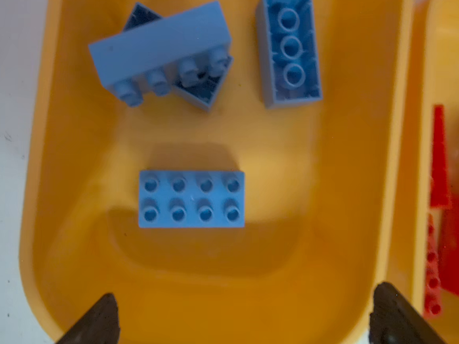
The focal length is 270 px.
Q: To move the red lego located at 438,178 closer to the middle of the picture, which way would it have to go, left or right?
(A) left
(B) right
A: A
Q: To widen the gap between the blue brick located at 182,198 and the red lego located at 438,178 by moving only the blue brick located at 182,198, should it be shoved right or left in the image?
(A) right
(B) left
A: B
